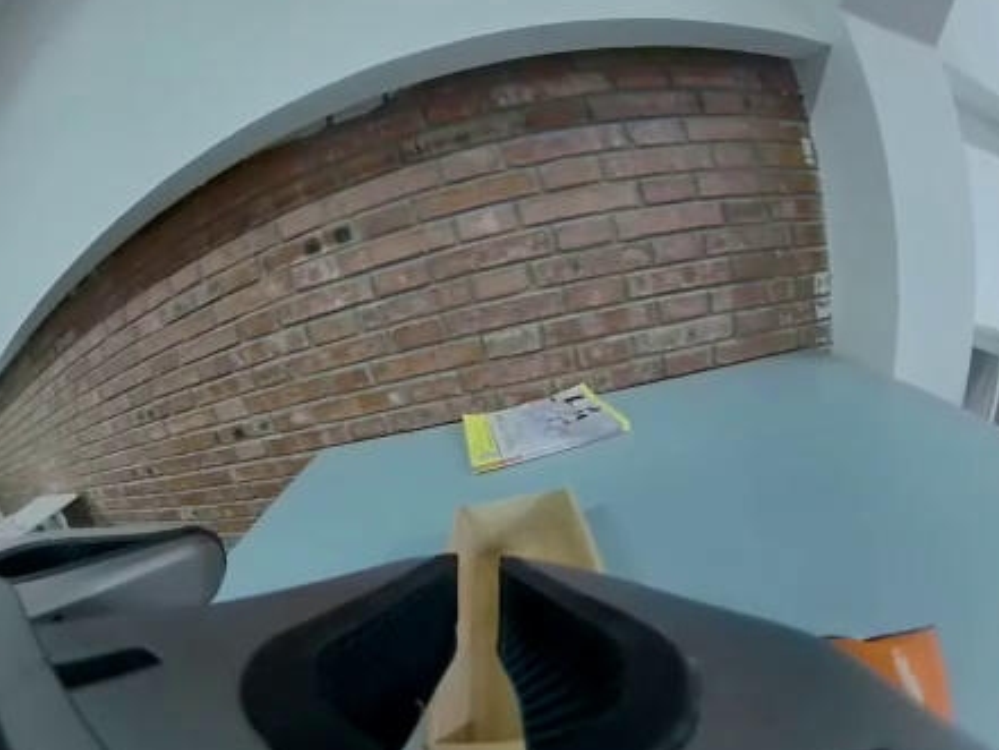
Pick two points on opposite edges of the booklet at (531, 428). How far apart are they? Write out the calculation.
Actual size ≈ 26.0 cm
Endpoints: (468, 446), (610, 408)
Size in pixels = √((610 − 468)² + (446 − 408)²) = 147 px
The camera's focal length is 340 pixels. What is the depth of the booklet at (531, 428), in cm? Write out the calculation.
Depth = focal length × actual size / size in pixels = 340 × 26.0 / 147 = 60.1 cm
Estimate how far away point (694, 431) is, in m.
0.479
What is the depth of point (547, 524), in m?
0.341
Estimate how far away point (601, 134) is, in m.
0.535
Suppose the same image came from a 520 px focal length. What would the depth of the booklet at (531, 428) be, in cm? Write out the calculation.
Depth = focal length × actual size / size in pixels = 520 × 26.0 / 147 = 92.0 cm
